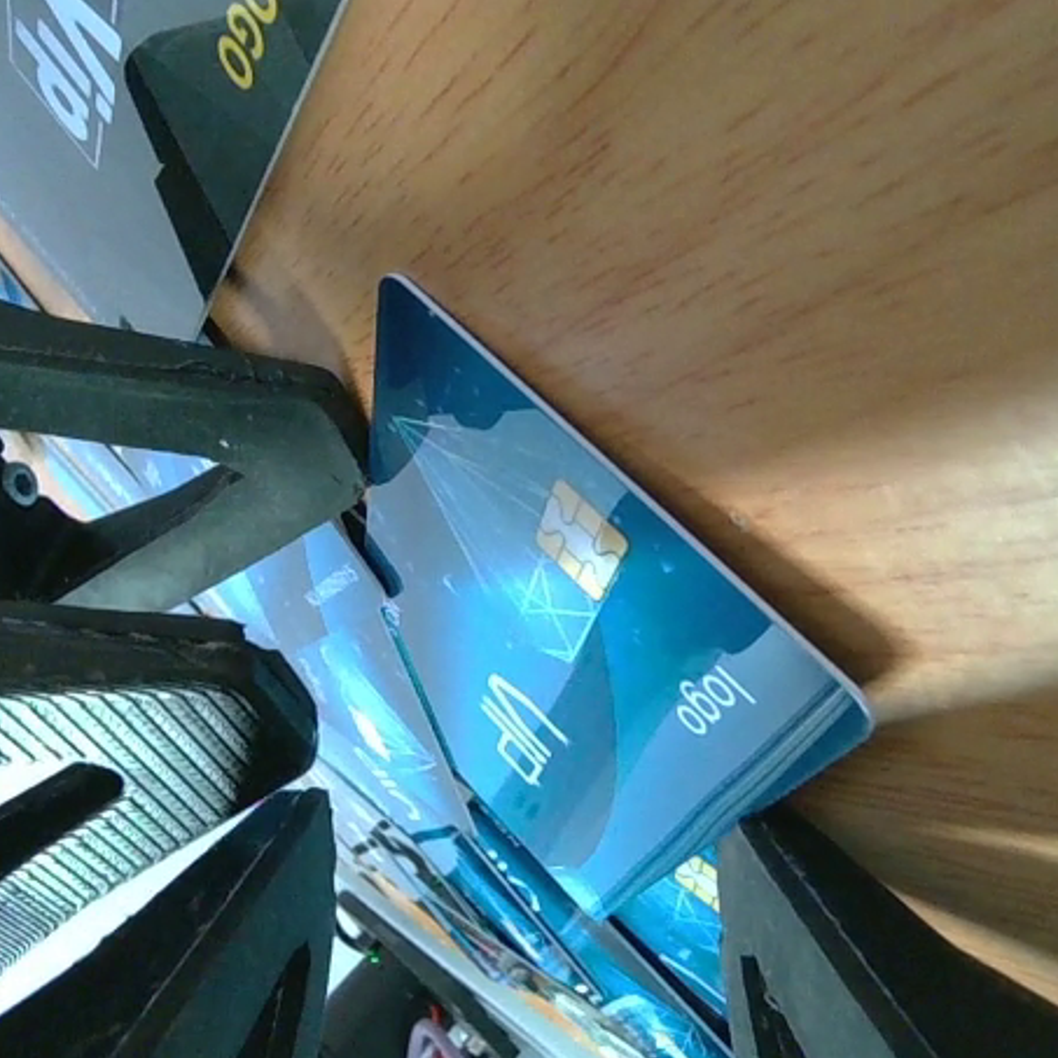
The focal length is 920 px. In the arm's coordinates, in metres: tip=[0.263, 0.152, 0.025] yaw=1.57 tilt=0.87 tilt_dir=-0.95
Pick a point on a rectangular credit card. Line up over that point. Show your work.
Rectangular credit card: pixel (622, 699)
Going straight down, the gripper lands at: (605, 753)
Offset right in the picture ≈ 0.001 m
Offset up in the picture ≈ 0.012 m
Picture right, in the arm's axes = (cos(yaw), sin(yaw)) = (cos(1.57), sin(1.57)) = (0.001, 1.000)
Picture up, in the arm's axes = (-sin(yaw), cos(yaw)) = (-1.000, 0.001)
Move = offset right · picture right + offset up · picture up = 0.001 · (0.001, 1.000) + 0.012 · (-1.000, 0.001) = (-0.012, 0.001) m
Goal = tip + move = (0.263, 0.152) + (-0.012, 0.001) = (0.251, 0.153) m
Distance to move = √((-0.012)² + 0.001²) = 0.012 m
Already lined up (within 0.02 m)? 0.012 < 0.02, so yes
